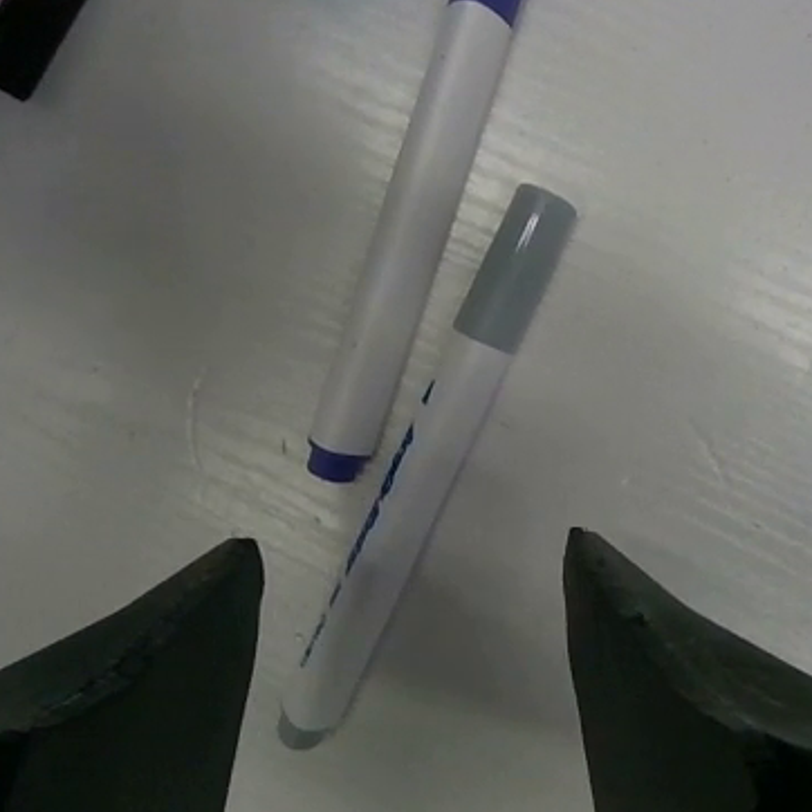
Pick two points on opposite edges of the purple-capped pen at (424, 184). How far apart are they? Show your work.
Actual size: about 1.4 cm
Edges: (392, 174), (460, 196)
Size in pixels = sqrt((460 - 392)^2 + (196 - 174)^2) = 71 px
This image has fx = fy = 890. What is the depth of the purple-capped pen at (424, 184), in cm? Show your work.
Distance from the camera = focal length * actual size / size in pixels = 890 * 1.4 / 71 = 17.5 cm
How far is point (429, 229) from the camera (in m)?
0.171
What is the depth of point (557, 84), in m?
0.165
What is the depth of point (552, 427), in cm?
17.4
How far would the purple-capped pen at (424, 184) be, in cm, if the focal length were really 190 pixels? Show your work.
Distance from the camera = focal length * actual size / size in pixels = 190 * 1.4 / 71 = 3.7 cm
